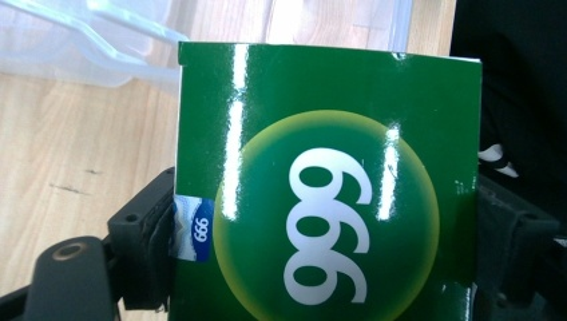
Measured from the camera, point column 268, row 181 is 7 centimetres away.
The vector from point column 226, row 185 to point column 268, row 181 has a length of 1 centimetre.
Of point column 213, row 150 and point column 75, row 233, the shallower in depth is point column 213, row 150.
Point column 145, row 201 and point column 337, row 115 are 5 centimetres apart.
Seen from the camera, point column 403, row 178 lies at a depth of 7 centimetres.
